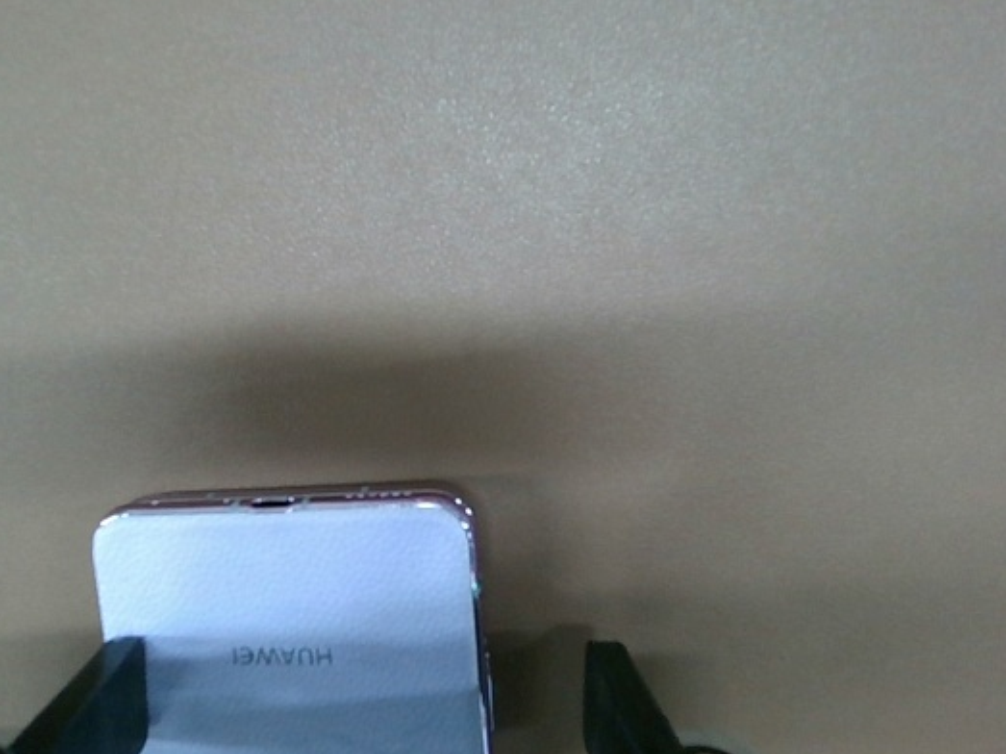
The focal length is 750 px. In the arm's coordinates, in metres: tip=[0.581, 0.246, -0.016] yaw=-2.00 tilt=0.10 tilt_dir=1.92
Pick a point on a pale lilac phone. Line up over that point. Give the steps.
Pale lilac phone: pixel (289, 647)
Going straight down, the gripper lands at: (367, 657)
Gap right in the image ≈ -0.012 m
Gap up in the image ≈ 0.014 m
Image right, in the arm's axes = (cos(yaw), sin(yaw)) = (cos(-2.00), sin(-2.00)) = (-0.416, -0.909)
Image up, in the arm's axes = (-sin(yaw), cos(yaw)) = (0.909, -0.416)
Move = gap right * image right + gap up * image up = -0.012 * (-0.416, -0.909) + 0.014 * (0.909, -0.416) = (0.018, 0.005) m
New position = tip + move = (0.581, 0.246) + (0.018, 0.005) = (0.599, 0.251) m
Length of the move = sqrt(0.018^2 + 0.005^2) = 0.019 m
Lined up before the move (within 0.02 m)? 0.019 < 0.02, so yes
